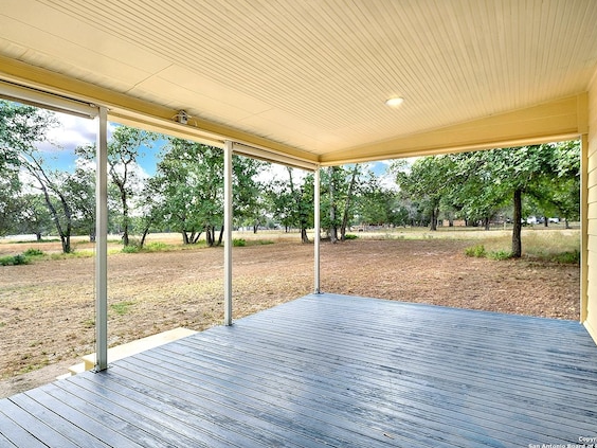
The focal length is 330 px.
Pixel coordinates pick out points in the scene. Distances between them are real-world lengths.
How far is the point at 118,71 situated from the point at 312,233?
5.92 m

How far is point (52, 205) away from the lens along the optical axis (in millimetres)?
3171

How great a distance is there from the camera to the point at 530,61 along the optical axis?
2992 millimetres

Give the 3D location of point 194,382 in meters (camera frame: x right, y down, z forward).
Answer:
(-0.83, 1.26, 2.60)

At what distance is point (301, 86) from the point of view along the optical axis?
123 inches

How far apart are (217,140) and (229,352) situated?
96.3 inches

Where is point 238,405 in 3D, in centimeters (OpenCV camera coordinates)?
(-42, 125, 227)

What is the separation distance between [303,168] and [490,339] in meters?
3.61

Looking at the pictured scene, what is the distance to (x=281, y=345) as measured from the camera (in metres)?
3.44

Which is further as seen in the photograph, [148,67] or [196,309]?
[196,309]

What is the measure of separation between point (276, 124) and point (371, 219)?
4.37m

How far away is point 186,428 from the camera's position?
2004 millimetres

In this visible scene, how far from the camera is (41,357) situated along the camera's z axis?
3.37m

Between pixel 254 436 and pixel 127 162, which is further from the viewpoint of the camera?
pixel 127 162

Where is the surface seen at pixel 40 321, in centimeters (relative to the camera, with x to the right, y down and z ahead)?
(-275, 104, 344)

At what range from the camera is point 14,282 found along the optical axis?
9.90 ft

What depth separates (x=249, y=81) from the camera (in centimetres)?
290

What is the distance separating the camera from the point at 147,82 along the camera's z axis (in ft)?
8.91

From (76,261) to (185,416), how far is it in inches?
92.9

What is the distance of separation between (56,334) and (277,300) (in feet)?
11.1

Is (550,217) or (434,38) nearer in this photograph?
(434,38)

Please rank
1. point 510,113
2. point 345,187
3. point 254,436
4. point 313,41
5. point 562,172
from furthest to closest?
point 345,187
point 562,172
point 510,113
point 313,41
point 254,436

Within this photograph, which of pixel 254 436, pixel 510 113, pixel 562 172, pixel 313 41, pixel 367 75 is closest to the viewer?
pixel 254 436
